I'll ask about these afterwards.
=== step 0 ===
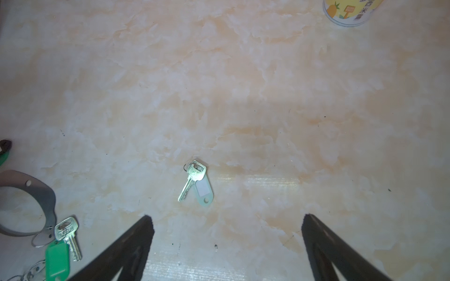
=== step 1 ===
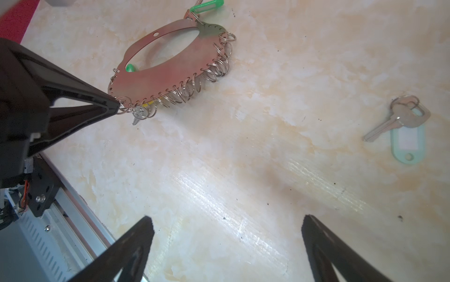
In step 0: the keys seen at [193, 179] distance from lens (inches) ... 8
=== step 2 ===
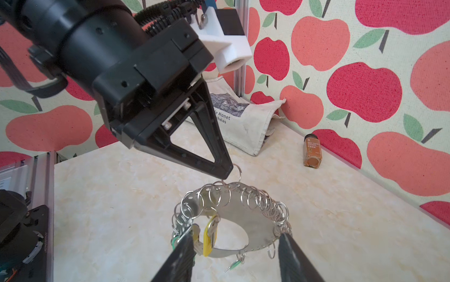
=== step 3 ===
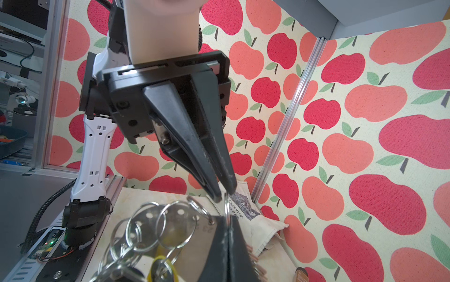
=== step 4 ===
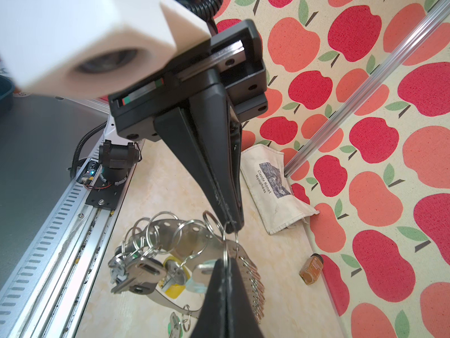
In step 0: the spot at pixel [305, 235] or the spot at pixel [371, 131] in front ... spot at pixel [305, 235]
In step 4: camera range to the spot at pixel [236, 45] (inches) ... 4
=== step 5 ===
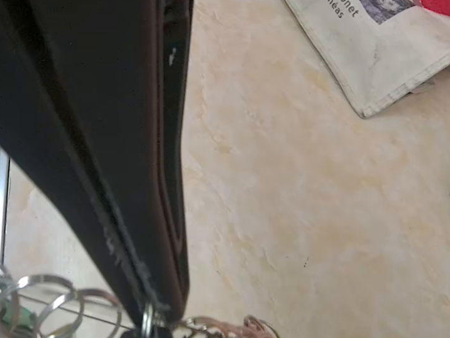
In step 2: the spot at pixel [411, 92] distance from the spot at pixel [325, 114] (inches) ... 8
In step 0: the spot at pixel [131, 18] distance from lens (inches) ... 11
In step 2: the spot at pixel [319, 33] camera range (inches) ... 20
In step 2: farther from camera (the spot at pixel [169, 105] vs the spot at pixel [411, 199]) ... spot at pixel [411, 199]
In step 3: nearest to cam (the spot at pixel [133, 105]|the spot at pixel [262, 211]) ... spot at pixel [133, 105]
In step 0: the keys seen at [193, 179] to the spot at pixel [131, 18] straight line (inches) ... 11
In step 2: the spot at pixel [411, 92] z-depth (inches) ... 16
